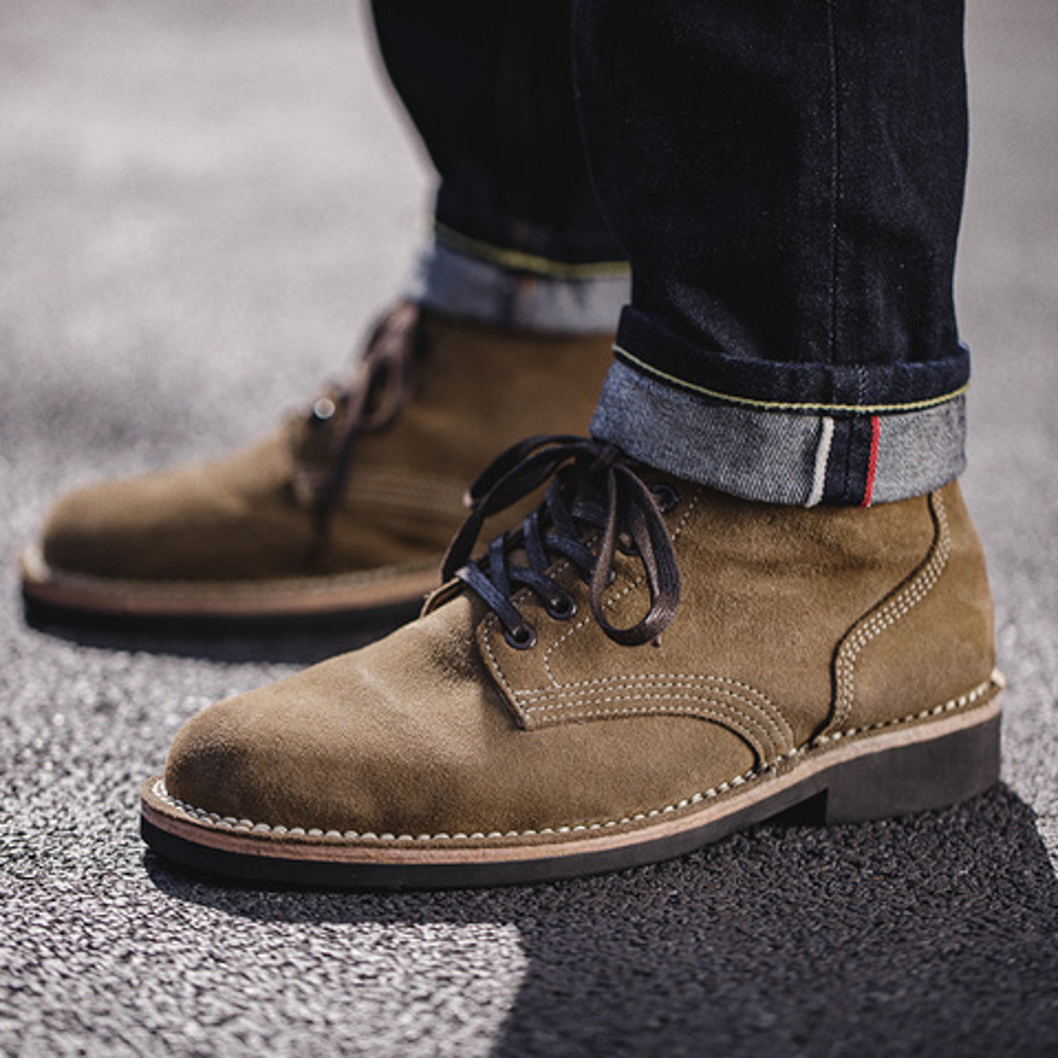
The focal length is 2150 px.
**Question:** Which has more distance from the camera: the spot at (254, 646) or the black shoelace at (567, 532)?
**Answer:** It would be the spot at (254, 646).

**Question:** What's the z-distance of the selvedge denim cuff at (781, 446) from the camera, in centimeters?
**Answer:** That's 74.8 centimeters.

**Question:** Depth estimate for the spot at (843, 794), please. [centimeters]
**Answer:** 79.4 centimeters from the camera.

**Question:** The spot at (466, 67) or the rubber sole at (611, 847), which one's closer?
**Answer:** It looks like the rubber sole at (611, 847) is nearer.

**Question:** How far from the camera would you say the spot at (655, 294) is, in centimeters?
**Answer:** It's about 76.1 centimeters away.

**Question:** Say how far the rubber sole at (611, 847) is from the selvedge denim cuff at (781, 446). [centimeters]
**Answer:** Straight line: 15.3 centimeters.

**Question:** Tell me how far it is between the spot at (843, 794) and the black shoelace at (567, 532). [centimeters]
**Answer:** Roughly 14.2 centimeters in a straight line.

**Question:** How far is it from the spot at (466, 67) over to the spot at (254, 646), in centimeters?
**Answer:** 27.2 centimeters or so.

